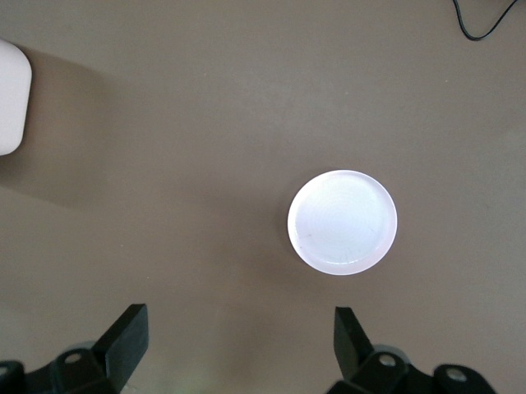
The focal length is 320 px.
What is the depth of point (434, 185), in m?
0.538
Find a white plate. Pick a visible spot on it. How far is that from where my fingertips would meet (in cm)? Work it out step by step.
Where the fingertips would meet: pixel (244, 313), depth ≈ 16.4 cm
White plate: pixel (342, 213), depth ≈ 55.3 cm
Forward = object depth - fingertip depth = 55.3 - 16.4 = 38.9 cm
Right of the fingertips ≈ 14.5 cm
Down from the fingertips ≈ -3.3 cm
Straight-line distance = sqrt(forward^2 + right^2 + down^2) = sqrt(38.9^2 + 14.5^2 + (-3.3)^2) = 41.6 cm
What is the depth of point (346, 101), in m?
0.529
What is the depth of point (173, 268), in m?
0.599
